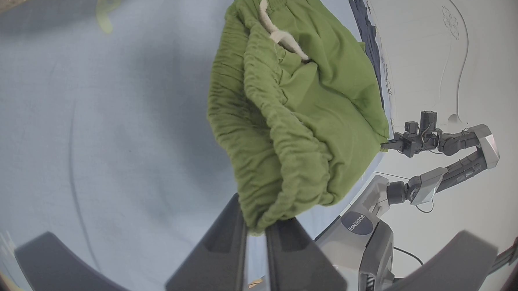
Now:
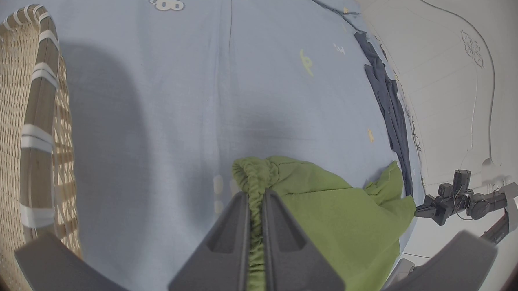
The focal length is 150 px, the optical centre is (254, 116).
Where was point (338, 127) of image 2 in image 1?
[326, 4]
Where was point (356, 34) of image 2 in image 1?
out of view
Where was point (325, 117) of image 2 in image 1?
out of view
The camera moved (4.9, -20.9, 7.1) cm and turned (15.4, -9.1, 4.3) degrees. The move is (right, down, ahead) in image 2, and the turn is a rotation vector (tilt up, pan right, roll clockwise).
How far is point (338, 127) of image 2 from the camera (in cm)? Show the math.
Same point in image 1: (326, 4)
Lens distortion: too large to triangulate
Depth by eye ≈ 23.2 cm
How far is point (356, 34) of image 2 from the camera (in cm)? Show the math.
Same point in image 1: out of view, so can't triangulate
Depth by eye ≈ 52.2 cm
